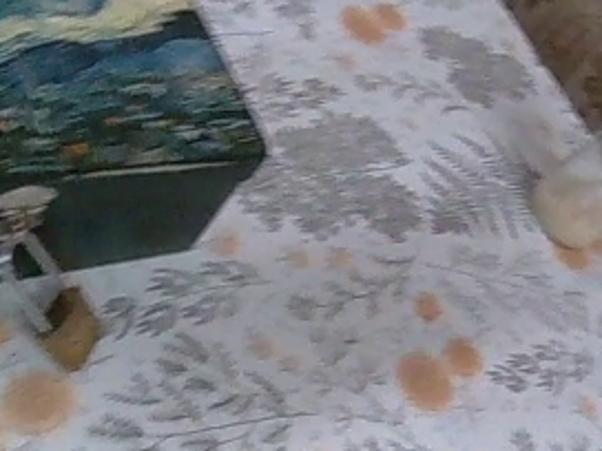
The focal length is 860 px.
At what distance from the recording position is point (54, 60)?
0.389m

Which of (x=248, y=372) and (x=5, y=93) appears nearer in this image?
(x=5, y=93)

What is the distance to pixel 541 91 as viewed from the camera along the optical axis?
2.549ft

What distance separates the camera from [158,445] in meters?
0.406

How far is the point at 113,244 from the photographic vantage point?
429 millimetres

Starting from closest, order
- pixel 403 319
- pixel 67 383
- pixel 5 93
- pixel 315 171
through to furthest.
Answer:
pixel 5 93 → pixel 67 383 → pixel 403 319 → pixel 315 171

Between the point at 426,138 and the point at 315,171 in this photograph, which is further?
the point at 426,138

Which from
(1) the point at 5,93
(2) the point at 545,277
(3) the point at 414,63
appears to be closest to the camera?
(1) the point at 5,93

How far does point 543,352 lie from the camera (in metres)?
0.576

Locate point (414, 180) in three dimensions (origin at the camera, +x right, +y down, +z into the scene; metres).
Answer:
(0.082, -0.032, 0.611)

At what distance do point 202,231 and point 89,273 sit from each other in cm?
6.1

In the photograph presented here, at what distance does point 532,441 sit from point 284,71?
0.298m

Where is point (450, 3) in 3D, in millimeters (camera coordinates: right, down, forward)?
(136, -201, 779)

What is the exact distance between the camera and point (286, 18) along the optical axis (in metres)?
0.641

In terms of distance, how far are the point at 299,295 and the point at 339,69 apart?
8.29 inches

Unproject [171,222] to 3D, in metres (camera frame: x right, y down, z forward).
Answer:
(-0.062, -0.001, 0.437)

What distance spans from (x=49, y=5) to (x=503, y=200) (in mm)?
372

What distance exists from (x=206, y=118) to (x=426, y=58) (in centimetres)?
33.8

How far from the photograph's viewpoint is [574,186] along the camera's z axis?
63.0 cm

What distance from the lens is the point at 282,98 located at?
1.930ft

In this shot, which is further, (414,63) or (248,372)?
(414,63)

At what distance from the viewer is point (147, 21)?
433 mm

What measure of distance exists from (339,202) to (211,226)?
0.324 ft
